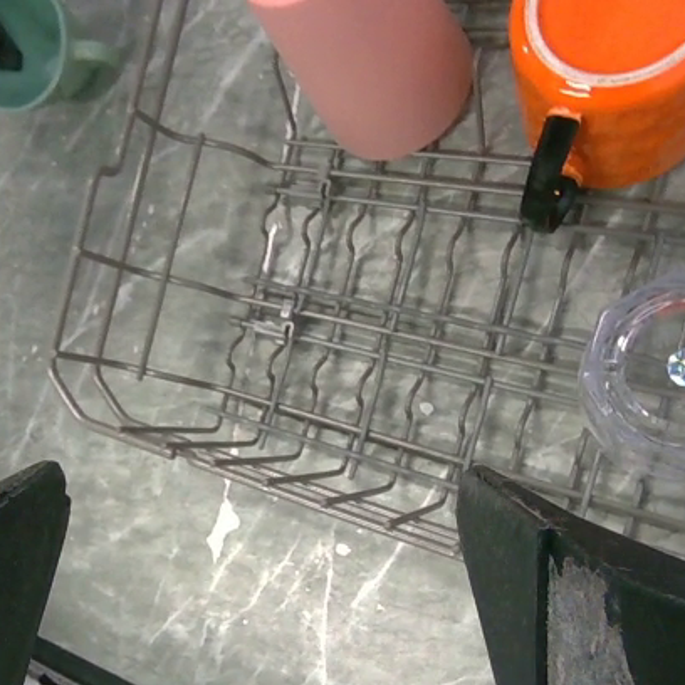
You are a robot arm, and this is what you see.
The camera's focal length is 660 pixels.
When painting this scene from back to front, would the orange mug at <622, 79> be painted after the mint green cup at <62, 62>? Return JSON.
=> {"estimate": "yes"}
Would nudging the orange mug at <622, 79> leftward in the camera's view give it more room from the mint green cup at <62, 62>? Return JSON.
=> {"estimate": "no"}
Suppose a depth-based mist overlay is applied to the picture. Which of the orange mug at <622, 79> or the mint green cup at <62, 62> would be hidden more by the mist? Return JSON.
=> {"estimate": "the mint green cup"}
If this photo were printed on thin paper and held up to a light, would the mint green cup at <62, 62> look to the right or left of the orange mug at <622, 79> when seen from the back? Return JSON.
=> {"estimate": "right"}
